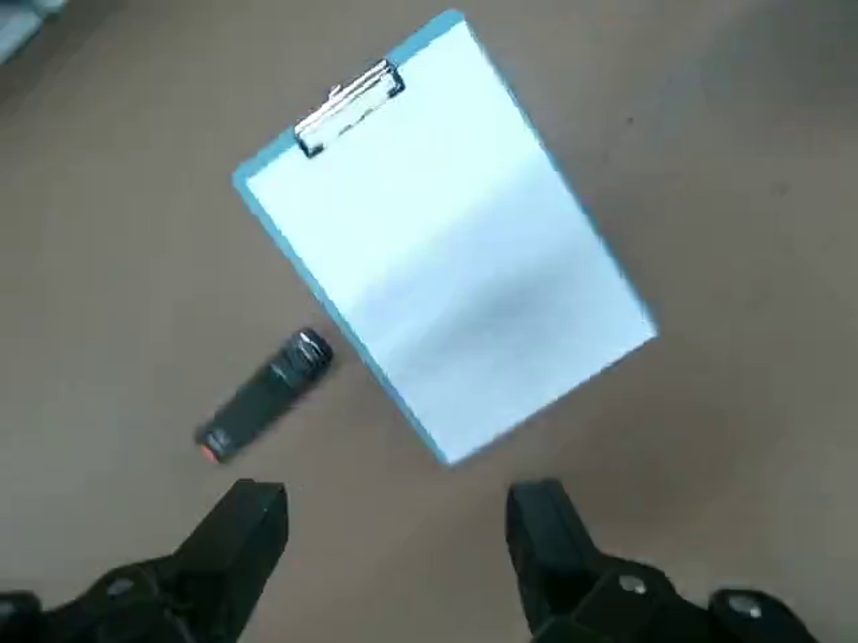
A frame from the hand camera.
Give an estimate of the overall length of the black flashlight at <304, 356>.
about 13.1 cm

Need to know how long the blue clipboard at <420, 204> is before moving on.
about 31.2 cm

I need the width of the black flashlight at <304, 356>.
about 3.6 cm

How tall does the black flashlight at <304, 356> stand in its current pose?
about 7.2 cm

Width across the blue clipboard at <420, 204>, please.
about 21.9 cm

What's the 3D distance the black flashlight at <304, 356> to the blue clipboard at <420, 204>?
about 15.3 cm

